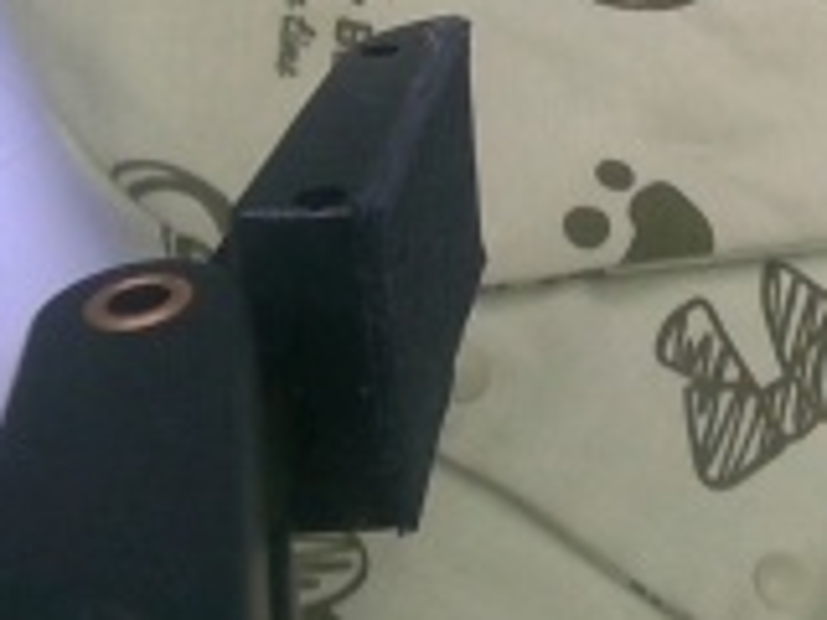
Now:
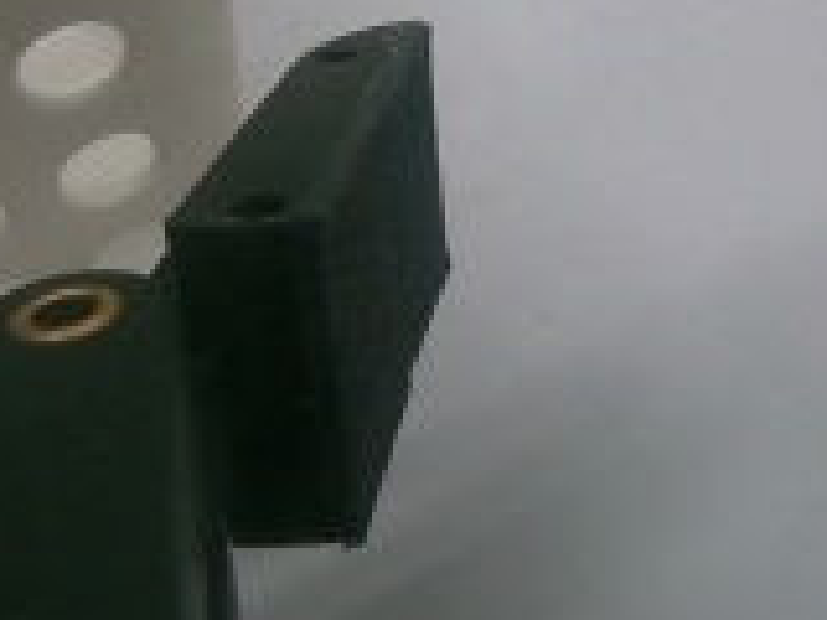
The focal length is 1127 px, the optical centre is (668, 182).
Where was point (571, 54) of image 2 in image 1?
out of view
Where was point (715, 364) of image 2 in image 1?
out of view
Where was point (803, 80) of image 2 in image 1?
out of view
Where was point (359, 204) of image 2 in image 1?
on the gripper
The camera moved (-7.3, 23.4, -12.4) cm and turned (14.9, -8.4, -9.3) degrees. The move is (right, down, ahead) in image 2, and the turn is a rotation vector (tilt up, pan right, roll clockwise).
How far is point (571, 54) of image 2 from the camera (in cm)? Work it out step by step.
In image 1: out of view, so can't triangulate
Depth ≈ 17.1 cm
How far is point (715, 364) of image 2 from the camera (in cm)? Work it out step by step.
In image 1: out of view, so can't triangulate
Depth ≈ 14.2 cm
